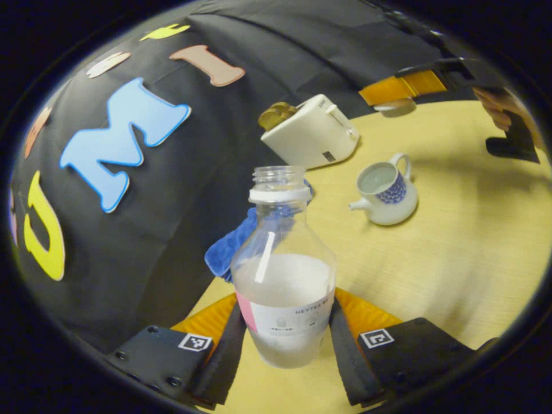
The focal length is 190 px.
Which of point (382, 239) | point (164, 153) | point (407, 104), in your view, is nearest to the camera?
point (407, 104)

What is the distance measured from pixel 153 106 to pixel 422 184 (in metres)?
0.724

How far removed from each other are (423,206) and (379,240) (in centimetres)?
9.4

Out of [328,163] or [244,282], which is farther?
[328,163]

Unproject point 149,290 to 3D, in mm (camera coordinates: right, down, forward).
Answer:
(-429, 309, 442)

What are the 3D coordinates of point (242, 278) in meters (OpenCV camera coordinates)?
(-0.018, 0.044, 0.092)

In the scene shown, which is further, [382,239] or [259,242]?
[382,239]

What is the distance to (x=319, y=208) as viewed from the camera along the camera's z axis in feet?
1.319

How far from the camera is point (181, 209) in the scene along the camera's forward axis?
1.608ft

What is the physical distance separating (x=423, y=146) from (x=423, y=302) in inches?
13.36

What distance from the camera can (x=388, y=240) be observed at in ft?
0.755

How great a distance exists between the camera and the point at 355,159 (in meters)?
0.431

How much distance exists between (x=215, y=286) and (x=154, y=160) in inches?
18.82

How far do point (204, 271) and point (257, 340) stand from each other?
510 mm

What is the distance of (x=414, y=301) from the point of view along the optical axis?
0.141 meters

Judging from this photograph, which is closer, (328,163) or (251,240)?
(251,240)

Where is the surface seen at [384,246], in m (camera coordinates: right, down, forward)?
(0.158, 0.066, 0.229)

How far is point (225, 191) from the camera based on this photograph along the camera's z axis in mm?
540

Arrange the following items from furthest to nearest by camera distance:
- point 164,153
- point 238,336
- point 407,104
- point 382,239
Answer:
point 164,153 > point 382,239 > point 407,104 > point 238,336

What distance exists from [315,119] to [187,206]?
43.8cm

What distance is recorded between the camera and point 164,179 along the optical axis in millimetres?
455

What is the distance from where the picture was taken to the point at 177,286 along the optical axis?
0.491 meters

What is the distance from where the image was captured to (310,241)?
9.6 cm
